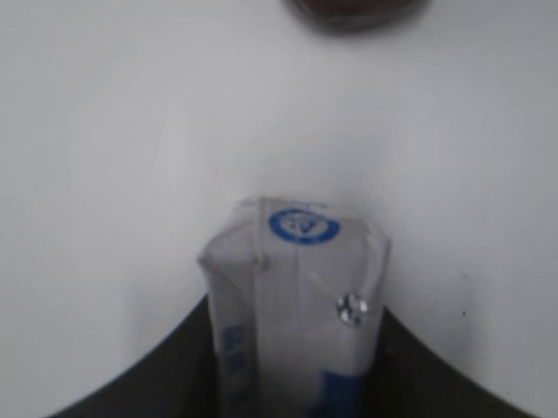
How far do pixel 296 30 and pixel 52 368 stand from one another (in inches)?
6.47

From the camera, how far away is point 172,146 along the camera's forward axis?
168 millimetres

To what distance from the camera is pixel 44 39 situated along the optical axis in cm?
16.5

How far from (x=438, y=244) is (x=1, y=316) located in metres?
0.18

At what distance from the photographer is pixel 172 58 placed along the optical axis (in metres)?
0.17

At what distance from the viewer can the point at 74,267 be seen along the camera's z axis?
17.0 centimetres

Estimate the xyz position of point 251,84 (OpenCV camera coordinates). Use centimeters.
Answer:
(-1.2, -4.4, 16.7)

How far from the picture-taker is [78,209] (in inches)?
6.67

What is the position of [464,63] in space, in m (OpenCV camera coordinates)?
(0.072, -0.053, 0.171)

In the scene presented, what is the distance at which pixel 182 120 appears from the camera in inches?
6.60

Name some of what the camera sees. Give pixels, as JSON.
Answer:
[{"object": "milk", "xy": [296, 305]}]

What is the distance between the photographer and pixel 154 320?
17.1 cm

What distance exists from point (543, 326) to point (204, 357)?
15.4 cm

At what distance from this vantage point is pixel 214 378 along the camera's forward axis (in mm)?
83

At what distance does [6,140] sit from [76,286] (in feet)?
0.21
